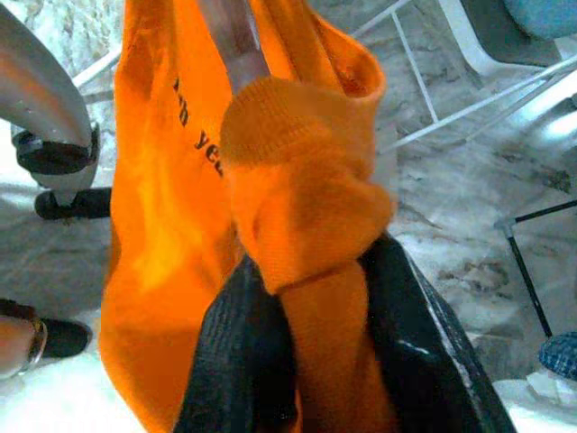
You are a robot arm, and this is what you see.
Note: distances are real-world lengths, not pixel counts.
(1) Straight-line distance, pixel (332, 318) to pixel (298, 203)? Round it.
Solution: 2 cm.
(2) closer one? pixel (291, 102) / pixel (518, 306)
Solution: Pixel (291, 102).
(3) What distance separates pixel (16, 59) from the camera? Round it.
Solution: 34 cm.
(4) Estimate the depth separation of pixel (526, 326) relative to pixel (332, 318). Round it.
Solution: 105 cm.
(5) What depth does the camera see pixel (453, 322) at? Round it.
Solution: 6 cm.
